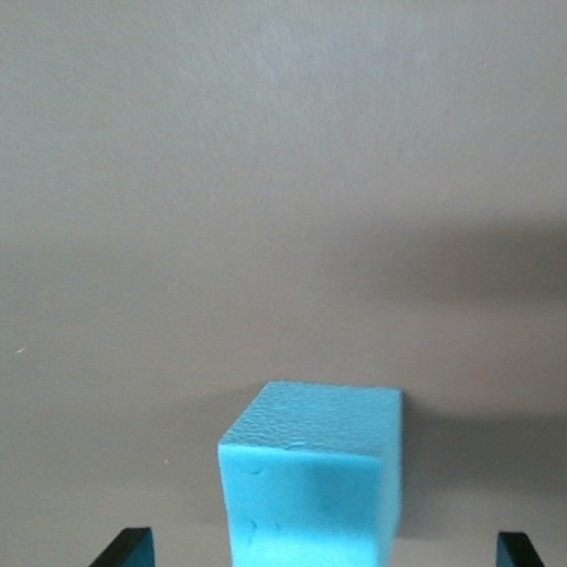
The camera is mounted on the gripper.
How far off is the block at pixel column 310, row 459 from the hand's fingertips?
46 mm.
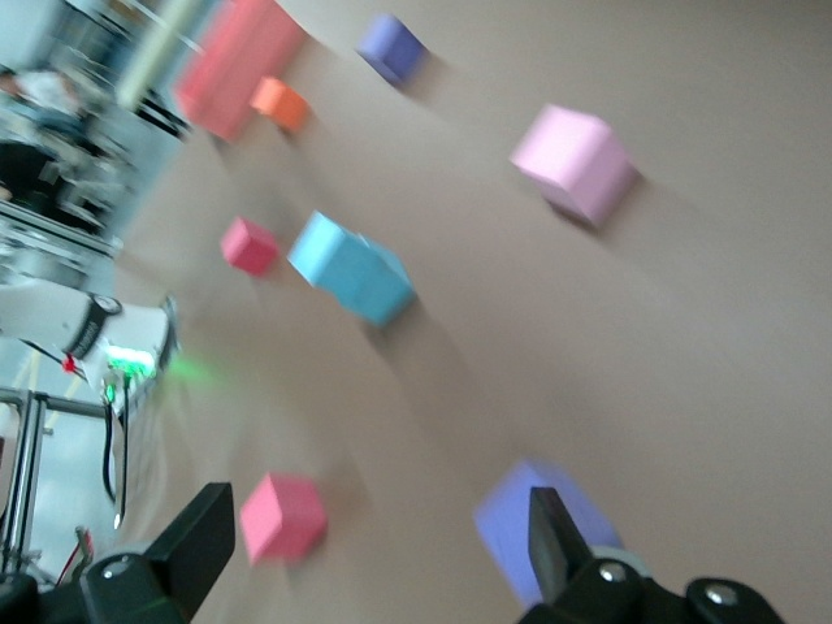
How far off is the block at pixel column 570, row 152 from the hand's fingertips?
334 mm.
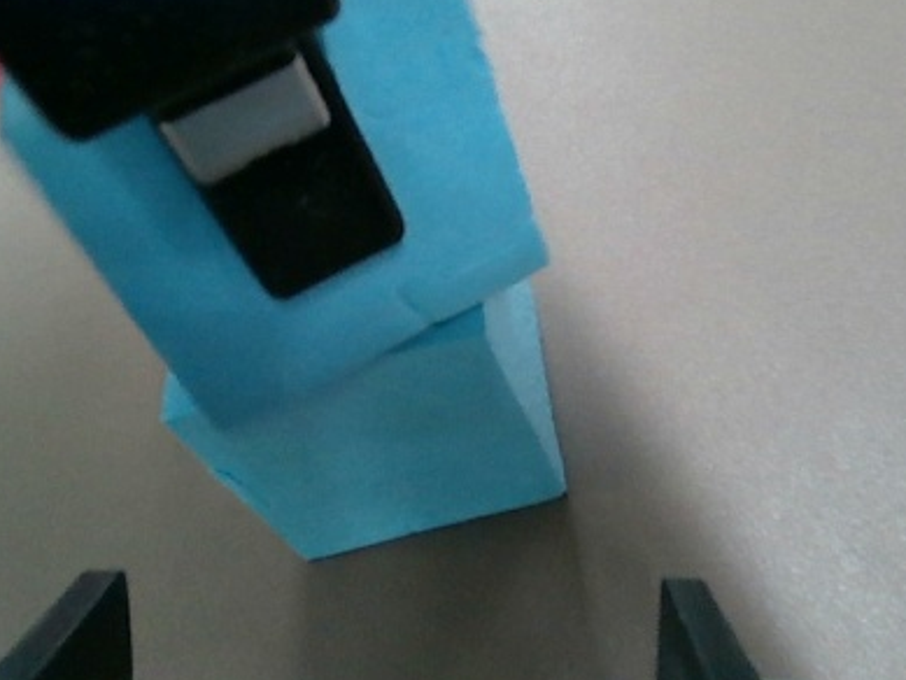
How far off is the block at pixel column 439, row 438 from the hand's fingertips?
29 mm.
